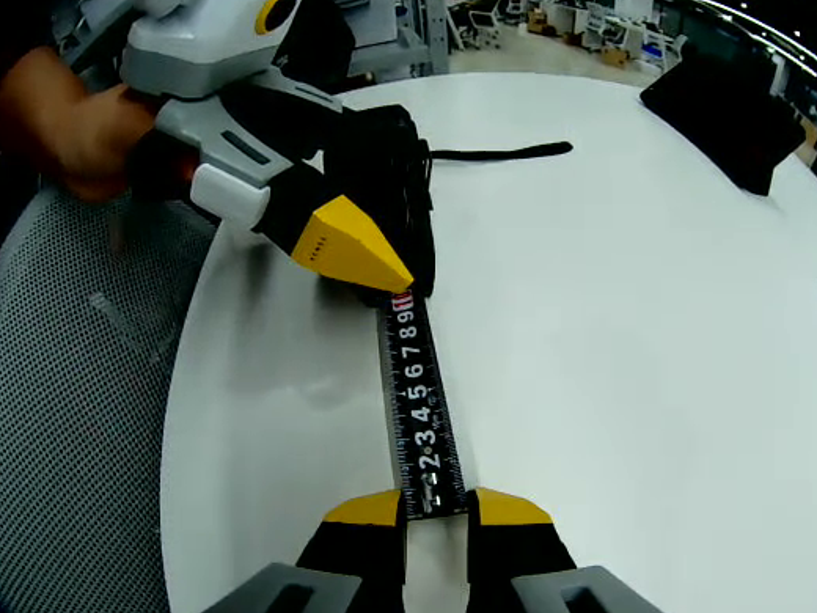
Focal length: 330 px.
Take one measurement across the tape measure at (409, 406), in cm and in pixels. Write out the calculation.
Real span ≈ 2.2 cm
Edge pixels: (387, 411), (444, 400)
Apparent span = √((444 − 387)² + (411 − 400)²) = 58 px
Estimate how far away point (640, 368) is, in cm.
14.2
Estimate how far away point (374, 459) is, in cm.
13.4
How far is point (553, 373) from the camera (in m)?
0.147
